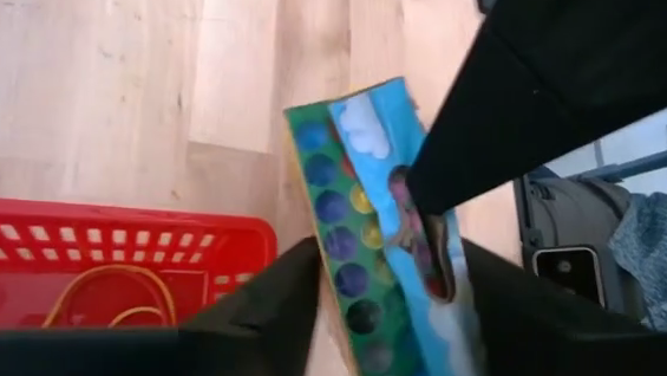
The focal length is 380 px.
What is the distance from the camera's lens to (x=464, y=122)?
7.5 centimetres

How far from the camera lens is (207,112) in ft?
0.644

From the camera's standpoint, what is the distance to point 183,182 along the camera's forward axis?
0.601 ft

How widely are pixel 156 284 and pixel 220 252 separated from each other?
0.118 feet

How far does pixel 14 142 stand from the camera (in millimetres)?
157

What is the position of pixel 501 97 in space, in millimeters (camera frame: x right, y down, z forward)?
(31, -17, 68)

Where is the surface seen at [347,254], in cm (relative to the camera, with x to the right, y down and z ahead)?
(0.4, 1.7, 9.7)

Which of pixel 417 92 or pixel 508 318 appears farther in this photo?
pixel 417 92

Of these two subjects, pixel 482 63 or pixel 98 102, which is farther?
pixel 98 102

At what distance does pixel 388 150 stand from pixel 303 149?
0.023 m

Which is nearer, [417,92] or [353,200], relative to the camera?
[353,200]

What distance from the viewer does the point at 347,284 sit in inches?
3.73

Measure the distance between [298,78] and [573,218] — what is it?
56.7 cm

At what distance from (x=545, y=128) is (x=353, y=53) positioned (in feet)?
0.668

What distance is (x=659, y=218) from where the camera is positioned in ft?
2.292

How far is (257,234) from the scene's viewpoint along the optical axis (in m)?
0.135

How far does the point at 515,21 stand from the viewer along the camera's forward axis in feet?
0.201

